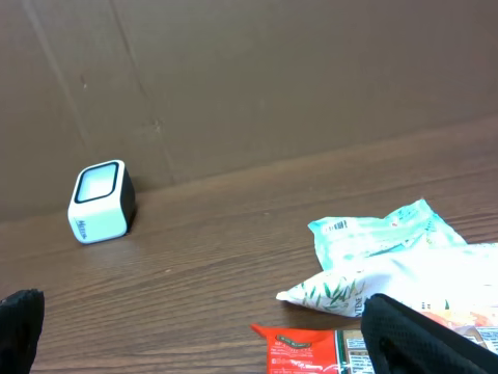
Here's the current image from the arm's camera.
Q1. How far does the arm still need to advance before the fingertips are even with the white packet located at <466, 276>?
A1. 13.8 cm.

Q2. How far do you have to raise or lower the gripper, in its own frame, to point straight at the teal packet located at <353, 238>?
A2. 11.8 cm down.

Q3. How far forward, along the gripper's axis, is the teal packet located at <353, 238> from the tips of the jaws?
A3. 21.6 cm.

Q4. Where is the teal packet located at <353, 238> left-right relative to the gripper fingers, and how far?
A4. 15.0 cm right.

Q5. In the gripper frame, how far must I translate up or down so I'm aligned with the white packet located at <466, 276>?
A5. 10.2 cm down.

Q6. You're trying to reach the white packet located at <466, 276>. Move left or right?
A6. Right.

